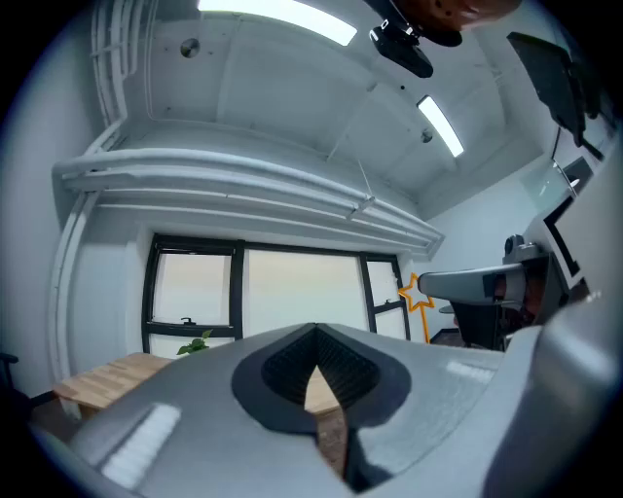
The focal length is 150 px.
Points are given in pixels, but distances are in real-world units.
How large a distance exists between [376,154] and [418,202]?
1.865m

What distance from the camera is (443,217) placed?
2532 mm

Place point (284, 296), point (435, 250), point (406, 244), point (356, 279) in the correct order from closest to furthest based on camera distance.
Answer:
point (284, 296)
point (356, 279)
point (406, 244)
point (435, 250)

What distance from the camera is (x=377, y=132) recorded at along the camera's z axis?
171.2 cm

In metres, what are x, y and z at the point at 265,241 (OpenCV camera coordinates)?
(-0.498, -0.078, 1.511)

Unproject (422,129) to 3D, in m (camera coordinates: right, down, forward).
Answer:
(1.507, -1.630, 1.377)

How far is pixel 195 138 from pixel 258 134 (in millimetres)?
775

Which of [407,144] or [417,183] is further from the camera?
[417,183]

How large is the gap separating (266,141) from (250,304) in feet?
6.417

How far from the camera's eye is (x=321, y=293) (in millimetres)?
1698

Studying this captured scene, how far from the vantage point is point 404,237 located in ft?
7.791

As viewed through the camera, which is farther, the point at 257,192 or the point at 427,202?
the point at 427,202

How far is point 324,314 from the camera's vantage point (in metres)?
1.613

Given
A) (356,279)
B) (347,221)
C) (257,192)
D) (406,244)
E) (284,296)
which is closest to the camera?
(257,192)

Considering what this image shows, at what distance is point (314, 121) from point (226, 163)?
4.783 ft

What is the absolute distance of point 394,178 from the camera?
2581 millimetres

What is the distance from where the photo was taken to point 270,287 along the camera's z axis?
1.469 m

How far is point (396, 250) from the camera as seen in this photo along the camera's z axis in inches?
91.22

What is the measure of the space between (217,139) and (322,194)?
55.36 inches

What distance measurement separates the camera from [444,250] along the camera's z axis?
8.168 ft

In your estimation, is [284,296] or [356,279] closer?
[284,296]

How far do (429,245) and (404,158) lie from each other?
6.399ft

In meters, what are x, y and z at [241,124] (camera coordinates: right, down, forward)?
(-0.891, -1.589, 1.418)
